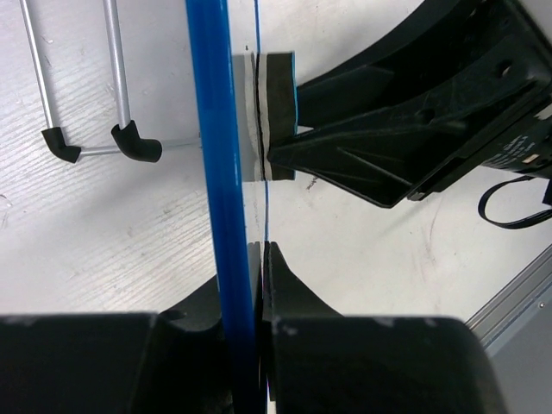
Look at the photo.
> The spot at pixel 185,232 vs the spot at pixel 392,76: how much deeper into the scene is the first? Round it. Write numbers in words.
Three inches.
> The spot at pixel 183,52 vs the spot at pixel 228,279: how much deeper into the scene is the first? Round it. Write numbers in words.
Seven inches.
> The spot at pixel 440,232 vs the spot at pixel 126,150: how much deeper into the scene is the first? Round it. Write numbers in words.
Six inches.
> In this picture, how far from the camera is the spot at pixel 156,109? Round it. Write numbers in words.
Nine inches.
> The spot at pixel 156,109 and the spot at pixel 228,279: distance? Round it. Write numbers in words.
Eight inches.
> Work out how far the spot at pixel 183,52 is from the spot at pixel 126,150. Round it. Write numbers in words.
Three inches.
